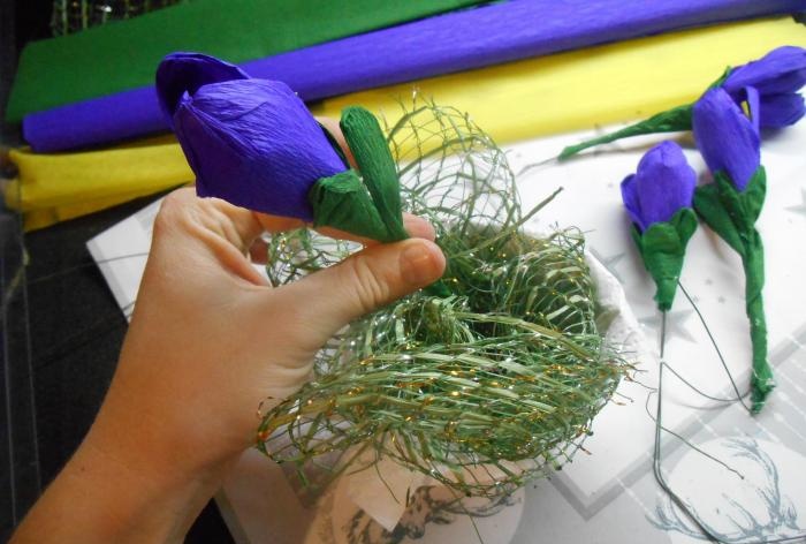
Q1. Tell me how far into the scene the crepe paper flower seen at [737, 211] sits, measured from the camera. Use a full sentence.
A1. The crepe paper flower seen at [737, 211] has a depth from the camera of 44.9 cm.

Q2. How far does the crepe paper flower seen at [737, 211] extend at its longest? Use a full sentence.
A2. At full length, the crepe paper flower seen at [737, 211] measures close to 14.0 cm.

